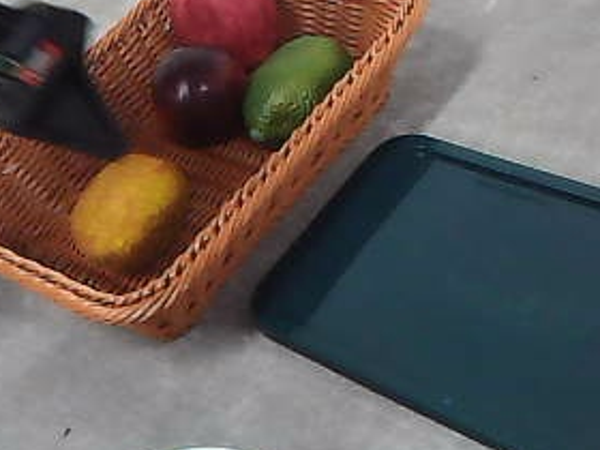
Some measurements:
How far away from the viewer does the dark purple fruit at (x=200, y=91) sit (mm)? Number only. 577
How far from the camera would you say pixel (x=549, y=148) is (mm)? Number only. 563
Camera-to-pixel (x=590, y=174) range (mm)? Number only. 542
